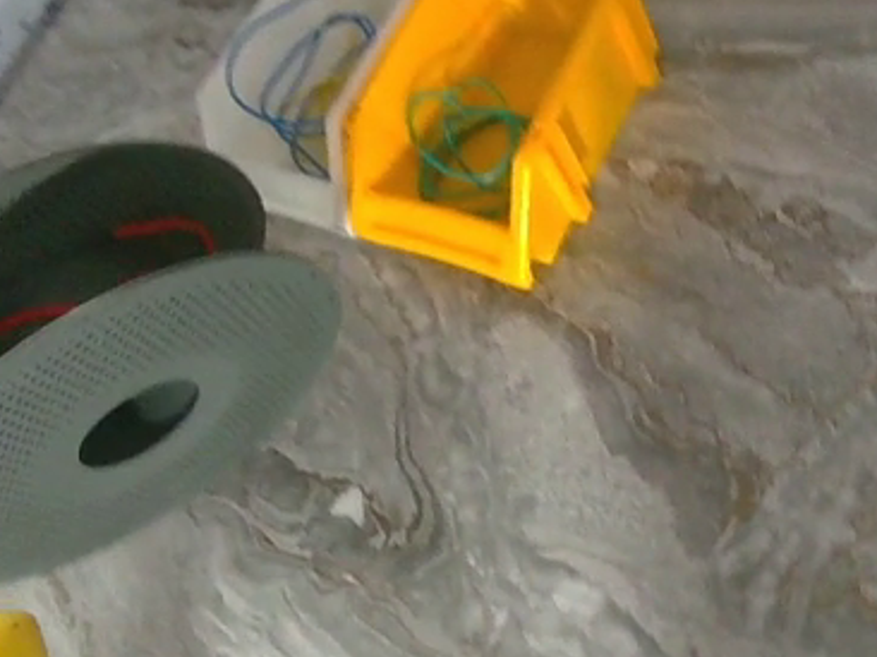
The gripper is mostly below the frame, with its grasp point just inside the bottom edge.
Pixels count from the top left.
Q: What is the current distance between the fingertips and the black spool located at (x=94, y=370)?
[A] 13.7 centimeters [B] 27.7 centimeters
A: [B]
Q: What is the current distance between the fingertips and the yellow bin located at (x=549, y=202)?
[A] 38.4 centimeters [B] 20.0 centimeters
A: [A]
